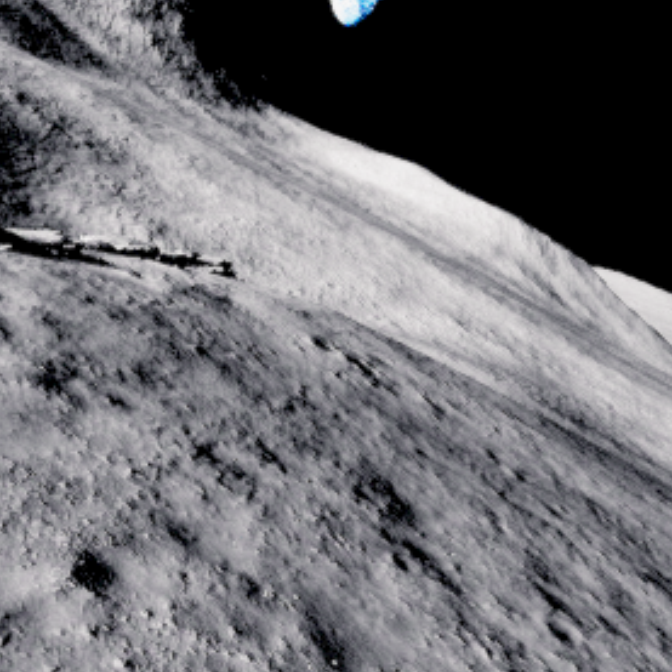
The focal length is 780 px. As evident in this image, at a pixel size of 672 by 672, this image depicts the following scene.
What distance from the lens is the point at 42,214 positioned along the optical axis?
253 feet

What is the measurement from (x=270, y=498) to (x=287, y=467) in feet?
3.94

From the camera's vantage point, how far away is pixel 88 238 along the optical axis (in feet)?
80.9

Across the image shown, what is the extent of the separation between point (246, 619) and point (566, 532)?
25.2ft

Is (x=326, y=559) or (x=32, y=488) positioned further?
(x=326, y=559)

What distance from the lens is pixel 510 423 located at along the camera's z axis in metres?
20.3

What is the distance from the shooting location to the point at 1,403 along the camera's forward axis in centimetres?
920

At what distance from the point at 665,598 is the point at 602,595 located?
1.83m

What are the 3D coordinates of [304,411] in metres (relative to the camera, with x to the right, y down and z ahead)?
(-0.36, 1.26, 13.47)

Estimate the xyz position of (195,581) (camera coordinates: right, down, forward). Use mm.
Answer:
(-1097, 2110, 7245)

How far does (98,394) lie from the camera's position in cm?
1054

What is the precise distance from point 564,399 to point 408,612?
7028 centimetres

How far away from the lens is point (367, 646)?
7221mm

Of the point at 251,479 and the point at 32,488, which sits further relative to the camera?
the point at 251,479

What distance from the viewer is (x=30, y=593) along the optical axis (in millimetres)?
6312

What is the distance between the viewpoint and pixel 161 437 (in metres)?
9.99

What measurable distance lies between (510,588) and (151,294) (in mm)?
10524

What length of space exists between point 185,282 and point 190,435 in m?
11.0

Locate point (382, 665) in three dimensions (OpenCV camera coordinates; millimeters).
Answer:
(483, 2890, 7005)

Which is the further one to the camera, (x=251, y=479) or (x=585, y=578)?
(x=585, y=578)

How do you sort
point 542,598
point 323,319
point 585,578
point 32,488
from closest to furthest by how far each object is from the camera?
1. point 32,488
2. point 542,598
3. point 585,578
4. point 323,319

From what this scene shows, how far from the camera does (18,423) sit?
351 inches

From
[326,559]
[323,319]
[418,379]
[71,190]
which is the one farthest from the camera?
[71,190]
